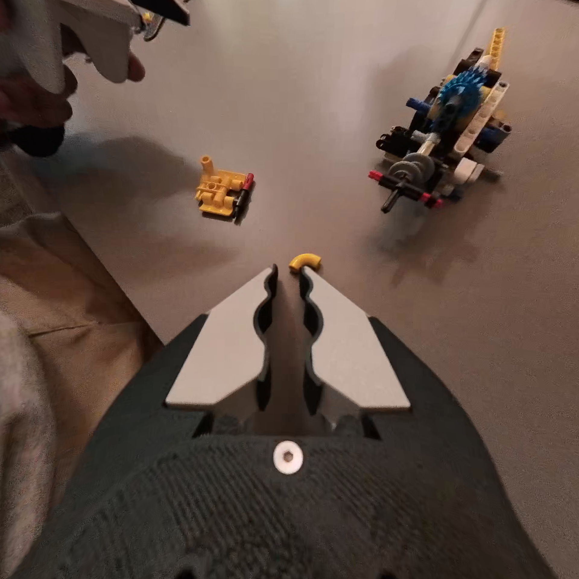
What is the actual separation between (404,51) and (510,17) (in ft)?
0.409

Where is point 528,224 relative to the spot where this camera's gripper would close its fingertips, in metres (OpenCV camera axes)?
(0.162, -0.030, 0.013)

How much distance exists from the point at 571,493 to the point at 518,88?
0.297 metres

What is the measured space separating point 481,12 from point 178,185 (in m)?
0.363

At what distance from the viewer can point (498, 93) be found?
15.3 cm

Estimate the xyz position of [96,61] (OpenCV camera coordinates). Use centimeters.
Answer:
(-12.8, -15.2, 16.2)

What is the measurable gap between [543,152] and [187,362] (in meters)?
0.282

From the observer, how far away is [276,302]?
0.505ft

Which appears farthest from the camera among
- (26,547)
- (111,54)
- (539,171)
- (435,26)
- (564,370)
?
(435,26)

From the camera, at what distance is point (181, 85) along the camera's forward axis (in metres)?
0.235

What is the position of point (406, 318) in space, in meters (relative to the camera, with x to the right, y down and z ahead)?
(0.070, 0.018, 0.147)

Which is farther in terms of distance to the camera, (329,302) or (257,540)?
(329,302)

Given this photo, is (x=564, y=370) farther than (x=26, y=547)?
Yes

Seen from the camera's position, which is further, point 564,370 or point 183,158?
point 183,158

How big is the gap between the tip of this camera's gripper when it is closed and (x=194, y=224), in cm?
8.1

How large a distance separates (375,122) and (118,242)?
0.226 metres

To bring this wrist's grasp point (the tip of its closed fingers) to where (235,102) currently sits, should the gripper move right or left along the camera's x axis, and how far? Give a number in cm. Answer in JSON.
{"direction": "left", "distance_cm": 5.0}

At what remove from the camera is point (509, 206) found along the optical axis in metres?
0.171

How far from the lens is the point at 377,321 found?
0.304 feet

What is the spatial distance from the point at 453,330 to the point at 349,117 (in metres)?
0.191

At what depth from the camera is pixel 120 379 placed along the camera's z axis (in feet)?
0.523

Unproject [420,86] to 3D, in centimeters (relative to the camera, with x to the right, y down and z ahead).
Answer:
(11.9, -18.3, 21.9)

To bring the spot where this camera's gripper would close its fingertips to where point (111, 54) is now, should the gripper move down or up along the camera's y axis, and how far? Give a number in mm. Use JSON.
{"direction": "up", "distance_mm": 138}

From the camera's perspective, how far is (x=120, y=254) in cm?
17.1

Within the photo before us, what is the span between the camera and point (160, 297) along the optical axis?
15.9 cm

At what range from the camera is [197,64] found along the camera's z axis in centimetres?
24.6

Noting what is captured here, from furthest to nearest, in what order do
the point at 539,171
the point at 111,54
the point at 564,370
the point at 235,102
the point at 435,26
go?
the point at 435,26
the point at 235,102
the point at 539,171
the point at 111,54
the point at 564,370
